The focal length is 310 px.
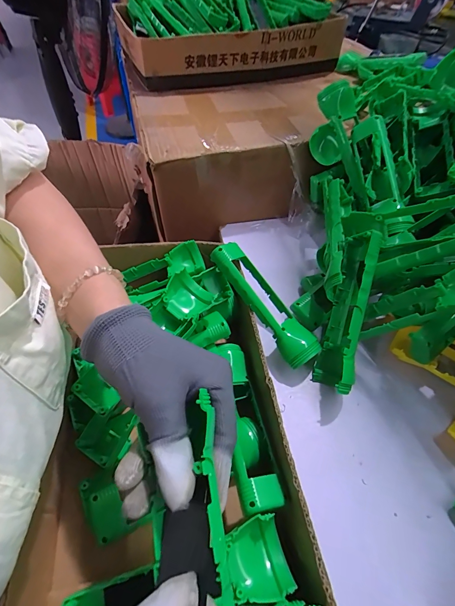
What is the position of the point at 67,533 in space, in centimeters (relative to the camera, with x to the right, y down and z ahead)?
(-14.1, 20.3, 26.9)

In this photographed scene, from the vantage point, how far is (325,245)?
14.89 inches

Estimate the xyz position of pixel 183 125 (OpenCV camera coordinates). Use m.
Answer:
(-0.067, -0.271, 0.467)

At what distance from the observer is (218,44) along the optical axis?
20.53 inches

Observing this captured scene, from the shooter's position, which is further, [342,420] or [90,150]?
[90,150]

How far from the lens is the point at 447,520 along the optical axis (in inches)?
10.08

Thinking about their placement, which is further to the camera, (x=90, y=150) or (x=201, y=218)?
(x=90, y=150)

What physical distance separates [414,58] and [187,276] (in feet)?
1.85

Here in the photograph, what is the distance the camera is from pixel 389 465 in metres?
0.28

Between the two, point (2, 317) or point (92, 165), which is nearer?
point (2, 317)

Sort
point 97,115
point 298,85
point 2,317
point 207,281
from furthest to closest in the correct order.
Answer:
point 97,115
point 298,85
point 207,281
point 2,317

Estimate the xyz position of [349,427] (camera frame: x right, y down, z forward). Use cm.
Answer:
(12.1, 12.4, 30.4)

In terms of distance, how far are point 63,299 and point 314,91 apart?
616 mm

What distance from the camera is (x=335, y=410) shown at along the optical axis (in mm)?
314

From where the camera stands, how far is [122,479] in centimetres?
17.3

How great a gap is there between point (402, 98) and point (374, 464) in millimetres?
459

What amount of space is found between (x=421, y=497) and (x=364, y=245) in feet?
0.79

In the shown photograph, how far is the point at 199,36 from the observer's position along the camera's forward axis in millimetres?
507

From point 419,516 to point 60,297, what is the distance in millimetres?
343

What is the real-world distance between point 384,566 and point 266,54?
740 mm

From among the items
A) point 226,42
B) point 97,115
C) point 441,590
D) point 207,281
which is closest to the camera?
point 441,590

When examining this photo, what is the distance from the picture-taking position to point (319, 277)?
0.40m

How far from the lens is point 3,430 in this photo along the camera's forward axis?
16.3 centimetres
